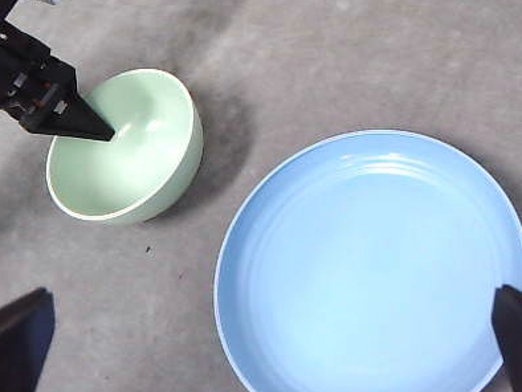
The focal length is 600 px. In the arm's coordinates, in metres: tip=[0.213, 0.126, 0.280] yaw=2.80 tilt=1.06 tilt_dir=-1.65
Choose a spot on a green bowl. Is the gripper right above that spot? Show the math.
Green bowl: pixel (122, 180)
Where the gripper would land: below the image
Gap right in the image ~ -0.241 m
Gap up in the image ~ 0.237 m
Image right, in the arm's axes = (cos(yaw), sin(yaw)) = (cos(2.80), sin(2.80)) = (-0.942, 0.335)
Image up, in the arm's axes = (-sin(yaw), cos(yaw)) = (-0.335, -0.942)
Move = gap right * image right + gap up * image up = -0.241 * (-0.942, 0.335) + 0.237 * (-0.335, -0.942) = (0.148, -0.304) m
Target = tip + move = (0.213, 0.126) + (0.148, -0.304) = (0.361, -0.178) m
Distance to move = sqrt(0.148**2 + (-0.304)**2) = 0.338 m
Lined up (within 0.02 m)? 0.338 >= 0.02, so no
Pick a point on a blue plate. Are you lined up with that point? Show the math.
Blue plate: pixel (366, 256)
Where the gripper would land: below the image
Gap right in the image ~ -0.044 m
Gap up in the image ~ 0.135 m
Image right, in the arm's axes = (cos(yaw), sin(yaw)) = (cos(2.80), sin(2.80)) = (-0.942, 0.335)
Image up, in the arm's axes = (-sin(yaw), cos(yaw)) = (-0.335, -0.942)
Move = gap right * image right + gap up * image up = -0.044 * (-0.942, 0.335) + 0.135 * (-0.335, -0.942) = (-0.004, -0.142) m
Target = tip + move = (0.213, 0.126) + (-0.004, -0.142) = (0.209, -0.016) m
Distance to move = sqrt((-0.004)**2 + (-0.142)**2) = 0.142 m
Lined up (within 0.02 m)? 0.142 >= 0.02, so no
